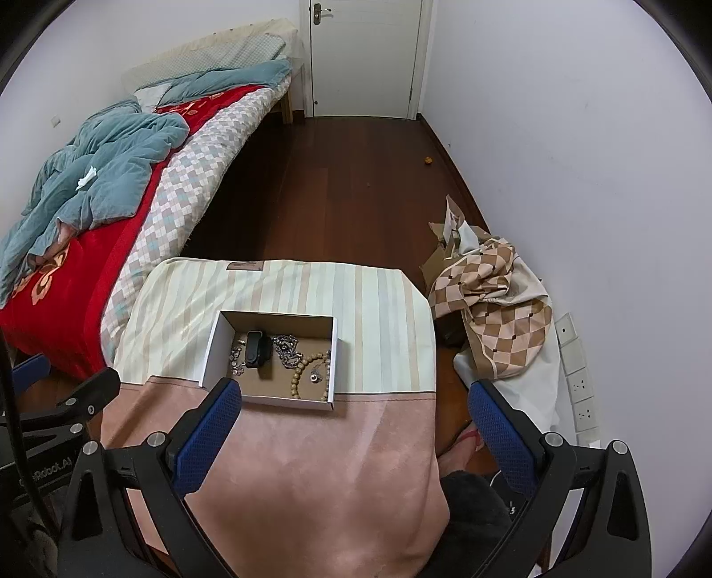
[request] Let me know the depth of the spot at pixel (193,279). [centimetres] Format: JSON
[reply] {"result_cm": 48.5}
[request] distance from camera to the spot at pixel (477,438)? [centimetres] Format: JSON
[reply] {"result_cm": 68.2}
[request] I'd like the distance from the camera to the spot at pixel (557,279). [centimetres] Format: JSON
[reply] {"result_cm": 68.7}
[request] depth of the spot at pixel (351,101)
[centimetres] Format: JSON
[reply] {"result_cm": 181.0}
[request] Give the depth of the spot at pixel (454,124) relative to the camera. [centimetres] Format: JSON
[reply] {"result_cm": 131.4}
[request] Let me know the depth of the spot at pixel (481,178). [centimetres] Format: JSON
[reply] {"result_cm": 112.8}
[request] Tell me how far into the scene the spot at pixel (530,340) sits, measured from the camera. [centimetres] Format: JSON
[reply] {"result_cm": 64.6}
